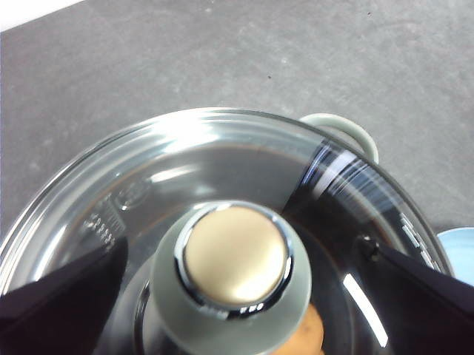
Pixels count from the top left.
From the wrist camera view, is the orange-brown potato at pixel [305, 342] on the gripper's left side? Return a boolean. False
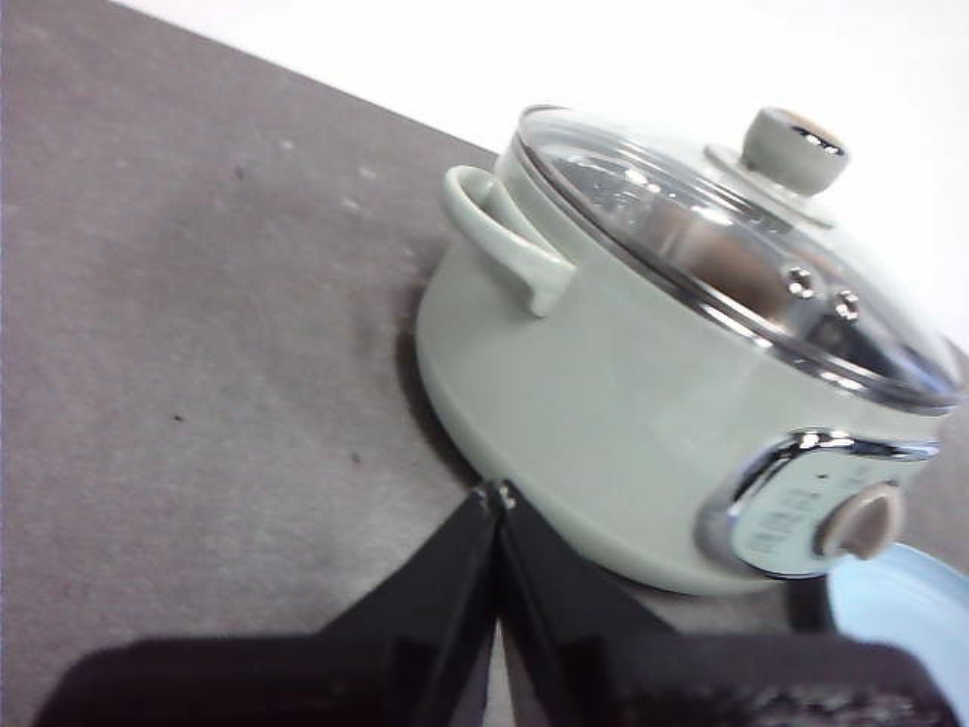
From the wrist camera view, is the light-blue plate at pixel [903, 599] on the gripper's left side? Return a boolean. False
